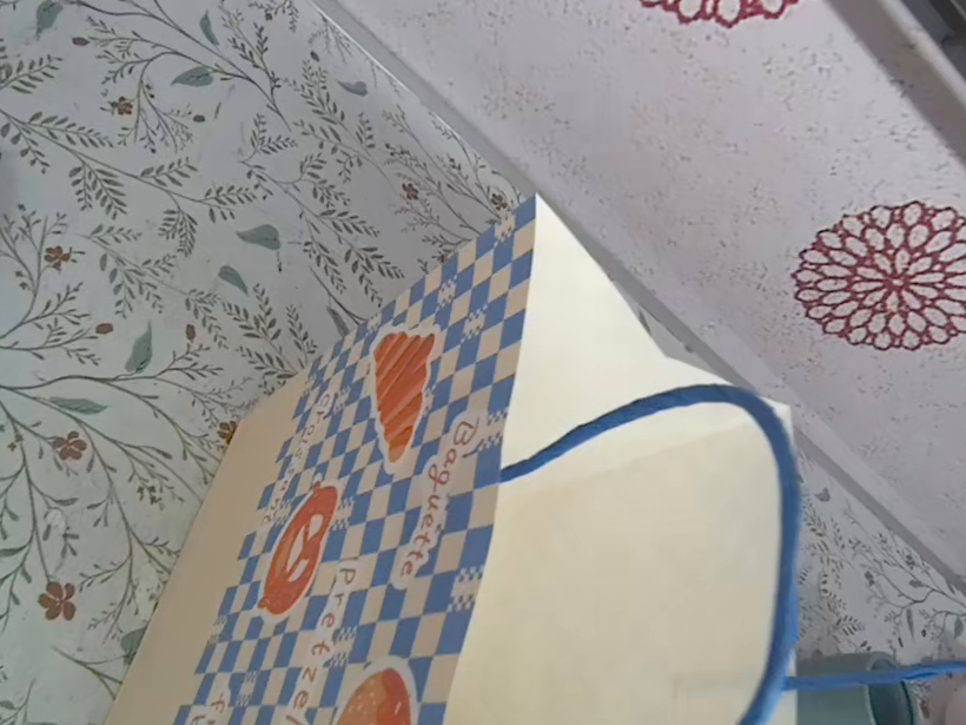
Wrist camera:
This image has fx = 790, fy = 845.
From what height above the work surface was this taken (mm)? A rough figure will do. 456
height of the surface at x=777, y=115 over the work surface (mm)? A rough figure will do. 184
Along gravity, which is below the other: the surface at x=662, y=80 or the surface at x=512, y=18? surface at x=512, y=18
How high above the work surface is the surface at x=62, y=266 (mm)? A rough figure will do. 0
